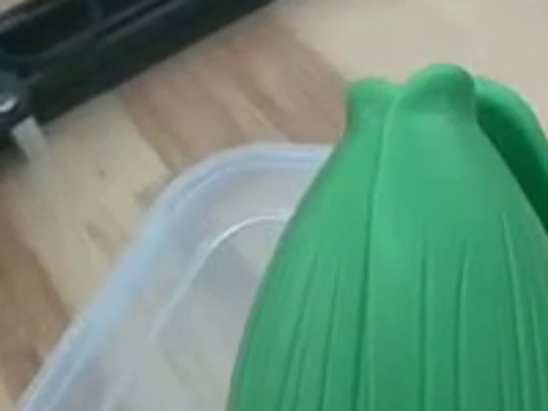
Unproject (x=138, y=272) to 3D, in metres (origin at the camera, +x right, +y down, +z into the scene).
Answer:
(-0.032, 0.017, 0.216)

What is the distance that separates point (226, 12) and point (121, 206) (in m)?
0.120

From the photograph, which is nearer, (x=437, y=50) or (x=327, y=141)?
(x=327, y=141)

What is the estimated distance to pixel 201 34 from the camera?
0.419m

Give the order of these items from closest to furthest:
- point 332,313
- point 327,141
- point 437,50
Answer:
point 332,313 < point 327,141 < point 437,50

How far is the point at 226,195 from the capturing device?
233 mm

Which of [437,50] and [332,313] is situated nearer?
[332,313]

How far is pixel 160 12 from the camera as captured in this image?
16.31 inches

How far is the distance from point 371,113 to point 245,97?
0.281 metres

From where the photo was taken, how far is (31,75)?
40.0 cm

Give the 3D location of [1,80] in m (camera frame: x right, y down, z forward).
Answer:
(-0.114, -0.051, 0.389)

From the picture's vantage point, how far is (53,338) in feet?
1.004

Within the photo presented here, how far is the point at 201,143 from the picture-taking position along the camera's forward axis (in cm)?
36.3

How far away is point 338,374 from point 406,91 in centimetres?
3.4

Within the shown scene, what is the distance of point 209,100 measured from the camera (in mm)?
384

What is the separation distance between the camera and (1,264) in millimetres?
343

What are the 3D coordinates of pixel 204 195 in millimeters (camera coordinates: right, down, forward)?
(-17, -2, 231)

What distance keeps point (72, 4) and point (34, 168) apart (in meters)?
0.097

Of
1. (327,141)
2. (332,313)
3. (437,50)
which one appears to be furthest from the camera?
(437,50)

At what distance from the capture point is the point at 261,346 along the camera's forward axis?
0.093 m

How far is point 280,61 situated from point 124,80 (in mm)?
73

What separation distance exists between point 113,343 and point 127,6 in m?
0.253
